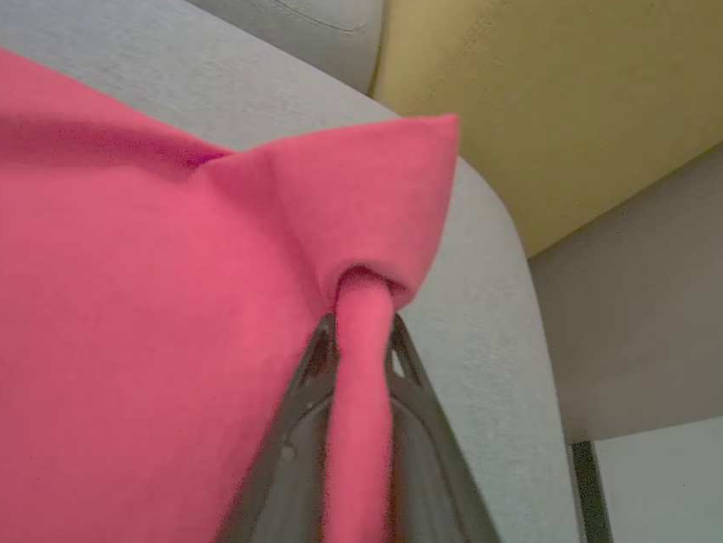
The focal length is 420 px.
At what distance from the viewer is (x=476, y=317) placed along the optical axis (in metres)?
0.273

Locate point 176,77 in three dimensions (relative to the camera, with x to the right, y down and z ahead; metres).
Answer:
(-0.100, -0.104, 0.230)

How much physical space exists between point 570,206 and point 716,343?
0.199 m

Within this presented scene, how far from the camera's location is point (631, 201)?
1.599ft

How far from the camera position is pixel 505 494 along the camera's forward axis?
212 mm

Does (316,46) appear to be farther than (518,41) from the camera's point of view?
Yes

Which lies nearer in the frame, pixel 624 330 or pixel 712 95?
pixel 712 95

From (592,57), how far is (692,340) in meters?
0.276

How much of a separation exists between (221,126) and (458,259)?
17.2cm

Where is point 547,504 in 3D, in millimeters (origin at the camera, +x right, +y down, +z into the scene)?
(102, 128, 227)

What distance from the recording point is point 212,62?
0.255 m

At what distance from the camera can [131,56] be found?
22.0 cm

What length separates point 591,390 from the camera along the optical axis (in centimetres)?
47.8

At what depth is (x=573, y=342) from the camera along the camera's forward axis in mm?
504

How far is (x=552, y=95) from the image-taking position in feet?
1.247

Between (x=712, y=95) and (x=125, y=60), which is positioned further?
(x=712, y=95)

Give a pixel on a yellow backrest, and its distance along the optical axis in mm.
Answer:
(577, 58), 352 mm

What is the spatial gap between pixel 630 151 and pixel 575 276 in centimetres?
16.0
